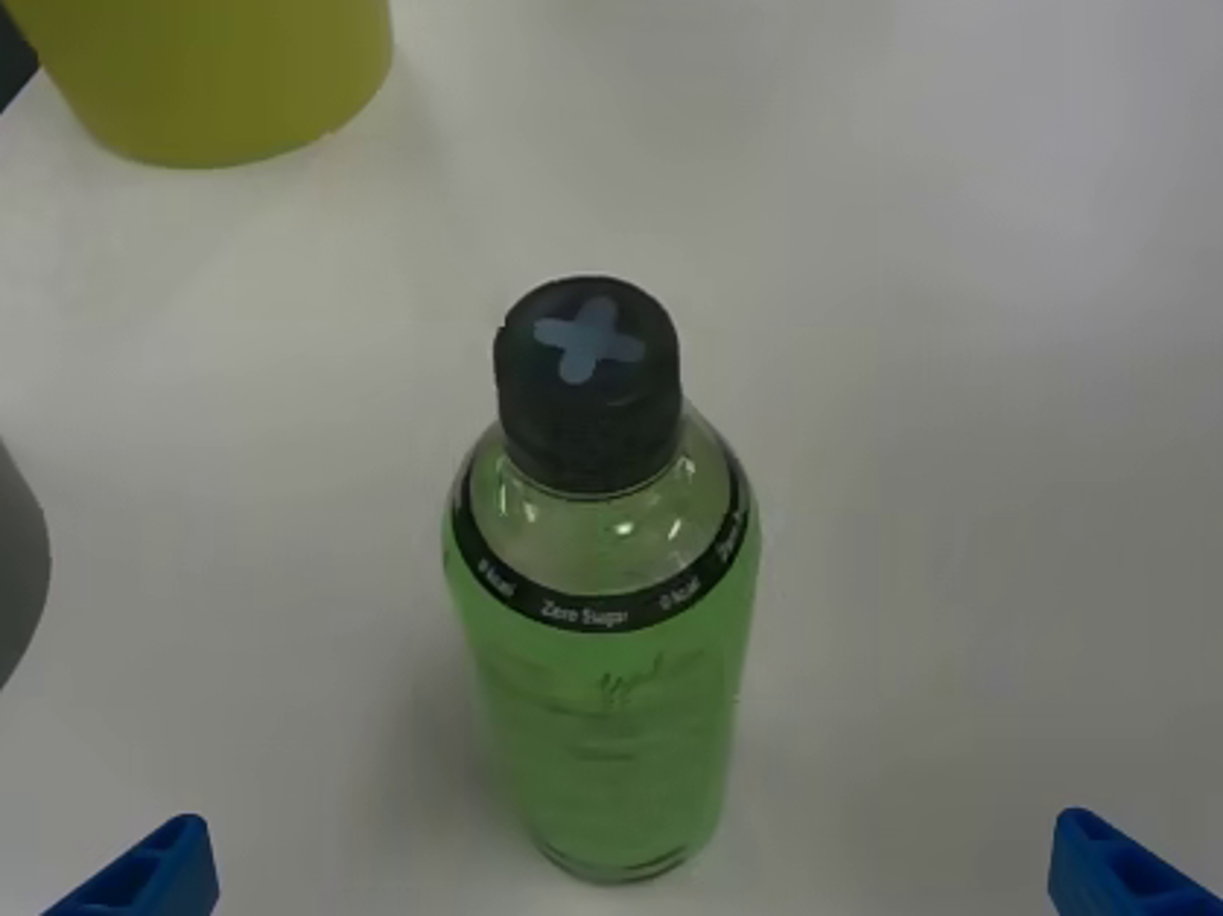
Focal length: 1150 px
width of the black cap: 3 cm
